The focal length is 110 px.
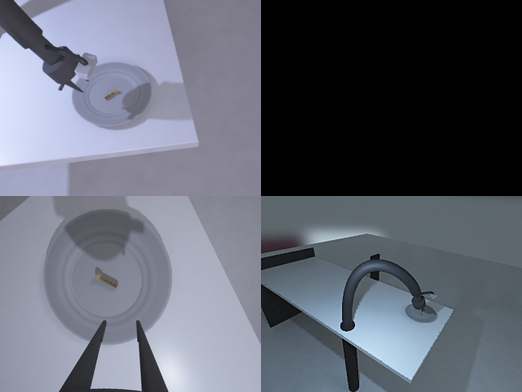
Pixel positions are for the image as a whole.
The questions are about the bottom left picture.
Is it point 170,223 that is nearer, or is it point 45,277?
point 170,223

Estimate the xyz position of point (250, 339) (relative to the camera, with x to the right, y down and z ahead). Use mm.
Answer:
(195, 73, 176)

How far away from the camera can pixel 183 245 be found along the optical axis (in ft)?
0.58

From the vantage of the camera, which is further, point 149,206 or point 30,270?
point 30,270

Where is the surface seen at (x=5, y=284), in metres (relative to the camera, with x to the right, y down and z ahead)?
(-0.272, -0.021, 0.235)

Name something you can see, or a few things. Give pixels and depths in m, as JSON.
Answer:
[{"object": "plate", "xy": [117, 262], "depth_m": 0.191}, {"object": "bolt", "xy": [106, 280], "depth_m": 0.187}]

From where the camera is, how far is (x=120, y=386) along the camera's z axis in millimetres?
217

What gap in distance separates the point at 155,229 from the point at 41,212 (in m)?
0.22

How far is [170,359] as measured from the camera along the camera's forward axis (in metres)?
0.20

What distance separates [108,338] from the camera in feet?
0.64

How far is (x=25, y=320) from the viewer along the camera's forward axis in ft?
0.77

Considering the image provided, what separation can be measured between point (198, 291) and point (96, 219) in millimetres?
208

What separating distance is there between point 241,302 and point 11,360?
1223mm

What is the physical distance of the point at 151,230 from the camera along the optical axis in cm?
16.7

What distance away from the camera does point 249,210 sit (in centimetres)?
73.8

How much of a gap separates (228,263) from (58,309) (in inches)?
41.58

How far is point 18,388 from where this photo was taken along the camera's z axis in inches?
10.07

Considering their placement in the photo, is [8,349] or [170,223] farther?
[8,349]
